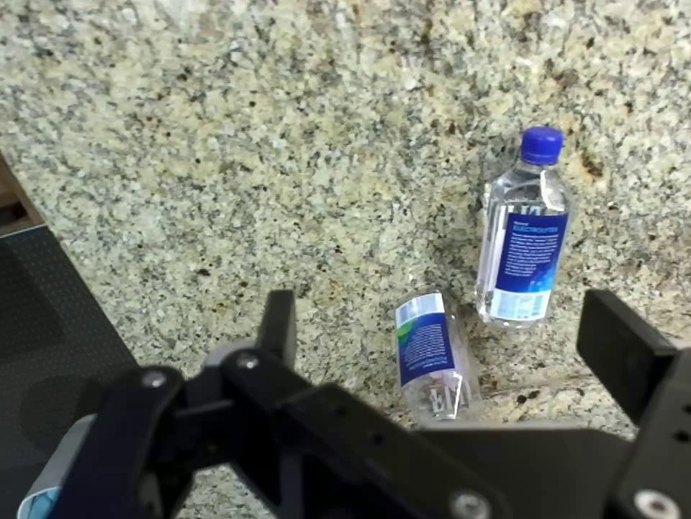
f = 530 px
Prompt: If I'm looking through this camera, how far away is the spot at pixel 86,372 (inches)? Roughly is fine. Answer in a sentence.
Response: I'd estimate 71 inches.

Prompt: So how far away from us is the spot at pixel 644,461 in this picture (inches)? Roughly is fine. Tell me briefly.
Response: Somewhere near 3 inches.

Prompt: What's the depth to the spot at pixel 615,443 (inches)? Roughly is fine. Tell me briefly.
Response: Looks like 4 inches.

